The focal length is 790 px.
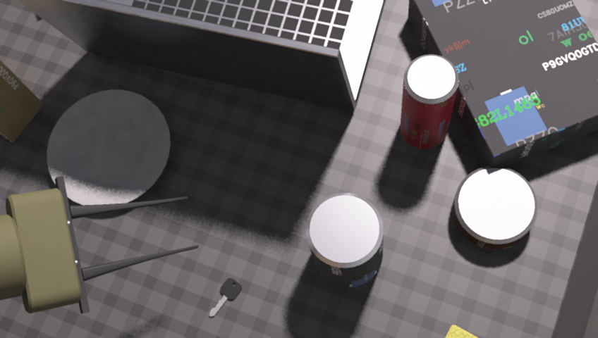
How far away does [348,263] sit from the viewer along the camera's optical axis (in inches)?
29.04

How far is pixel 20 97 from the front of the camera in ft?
2.952

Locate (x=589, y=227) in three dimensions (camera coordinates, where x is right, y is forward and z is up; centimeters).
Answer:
(53.5, 144.9, -10.8)

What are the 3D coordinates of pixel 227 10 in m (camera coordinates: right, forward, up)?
(-0.086, 0.949, 0.191)

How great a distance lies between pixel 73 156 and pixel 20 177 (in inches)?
2.66

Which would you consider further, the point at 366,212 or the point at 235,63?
the point at 235,63

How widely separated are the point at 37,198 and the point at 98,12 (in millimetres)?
200

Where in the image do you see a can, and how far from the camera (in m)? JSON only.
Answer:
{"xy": [427, 101], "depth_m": 0.759}

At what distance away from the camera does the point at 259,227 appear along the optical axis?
871 millimetres

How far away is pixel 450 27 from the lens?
86.4cm

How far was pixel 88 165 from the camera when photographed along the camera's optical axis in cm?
91.0

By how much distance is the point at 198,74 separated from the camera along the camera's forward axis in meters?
0.923

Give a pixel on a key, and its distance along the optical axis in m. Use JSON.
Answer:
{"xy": [228, 293], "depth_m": 0.847}

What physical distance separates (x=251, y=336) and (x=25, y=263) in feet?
0.907

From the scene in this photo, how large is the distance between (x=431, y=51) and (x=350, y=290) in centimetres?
28.3

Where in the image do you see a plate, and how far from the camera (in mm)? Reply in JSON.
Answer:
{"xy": [108, 147], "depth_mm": 915}

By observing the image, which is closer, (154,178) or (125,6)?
(125,6)

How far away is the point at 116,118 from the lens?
926 millimetres

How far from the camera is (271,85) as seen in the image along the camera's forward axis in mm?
879

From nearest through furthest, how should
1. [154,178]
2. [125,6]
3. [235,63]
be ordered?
[125,6]
[235,63]
[154,178]
